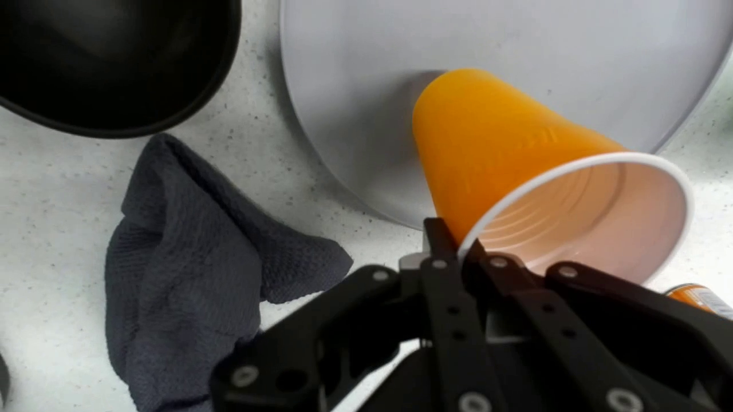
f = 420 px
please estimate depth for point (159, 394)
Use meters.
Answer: That's 0.270 m.
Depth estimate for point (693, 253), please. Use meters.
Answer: Looks like 0.364 m.
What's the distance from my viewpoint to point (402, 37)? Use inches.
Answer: Approximately 9.3 in.
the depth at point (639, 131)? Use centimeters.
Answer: About 28.4 cm.
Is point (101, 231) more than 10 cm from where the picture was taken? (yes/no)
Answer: yes
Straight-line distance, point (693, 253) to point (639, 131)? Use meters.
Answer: Roughly 0.156 m in a straight line.
